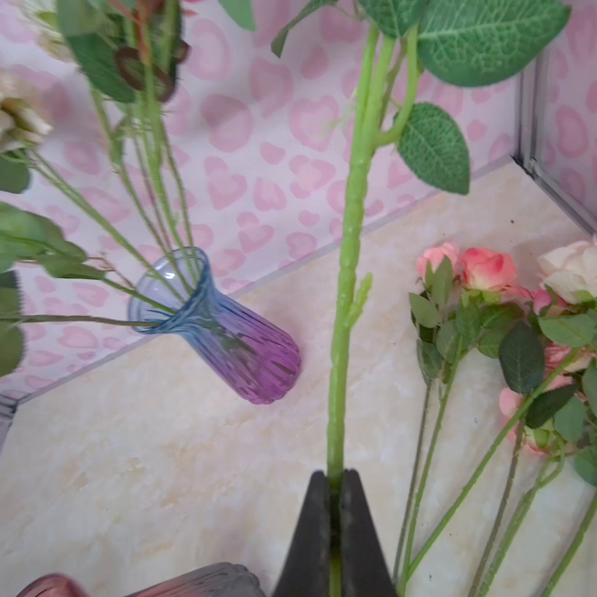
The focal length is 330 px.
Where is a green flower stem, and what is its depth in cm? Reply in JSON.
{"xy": [541, 388], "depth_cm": 31.6}
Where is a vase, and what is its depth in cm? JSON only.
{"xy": [249, 351], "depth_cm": 40.6}
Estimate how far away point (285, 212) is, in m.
0.57
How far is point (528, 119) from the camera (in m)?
0.50
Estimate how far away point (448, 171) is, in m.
0.12
